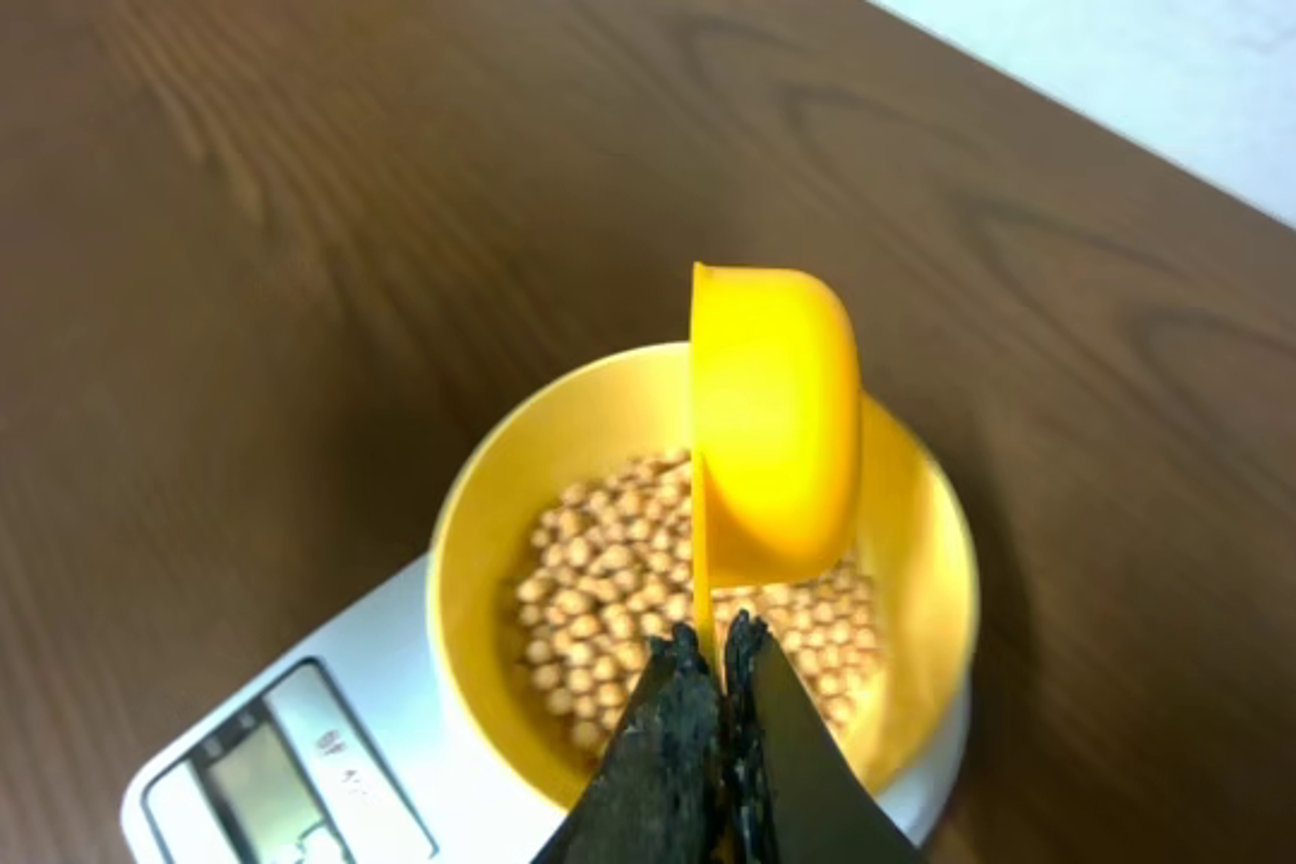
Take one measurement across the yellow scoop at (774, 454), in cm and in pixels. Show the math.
True span ≈ 2.8 cm
Edge pixels: (691, 456), (861, 452)
Apparent span = √((861 - 691)² + (456 - 452)²) = 170 px
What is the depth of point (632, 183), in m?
0.361
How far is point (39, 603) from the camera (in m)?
0.249
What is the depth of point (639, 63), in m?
0.413
